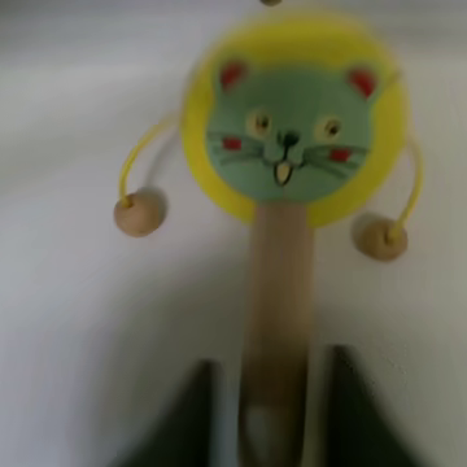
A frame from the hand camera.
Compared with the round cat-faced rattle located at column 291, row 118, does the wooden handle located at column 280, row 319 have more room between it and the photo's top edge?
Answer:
yes
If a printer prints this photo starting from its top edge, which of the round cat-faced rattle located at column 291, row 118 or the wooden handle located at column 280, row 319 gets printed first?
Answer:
the round cat-faced rattle
